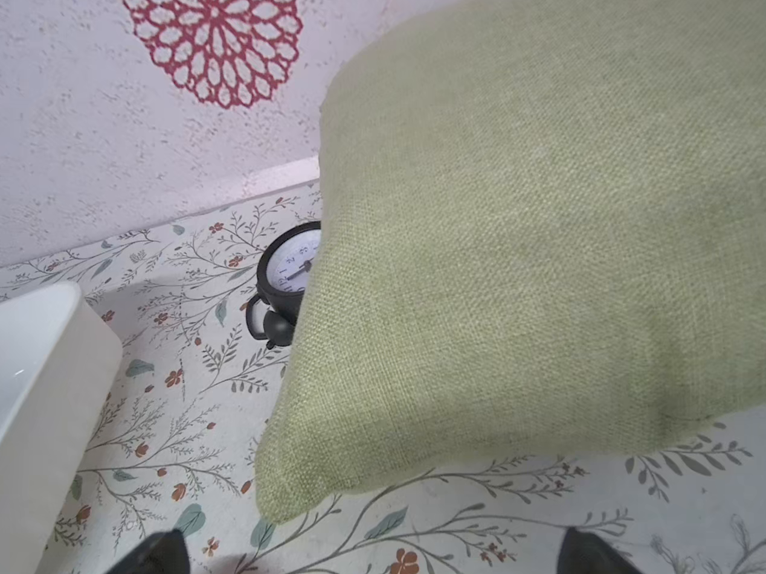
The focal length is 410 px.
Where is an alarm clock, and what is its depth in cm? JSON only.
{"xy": [286, 261], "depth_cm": 35.3}
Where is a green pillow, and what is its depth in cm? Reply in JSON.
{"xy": [640, 170], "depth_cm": 16.4}
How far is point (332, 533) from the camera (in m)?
0.24
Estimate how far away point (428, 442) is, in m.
0.18
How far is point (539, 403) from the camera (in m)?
0.18
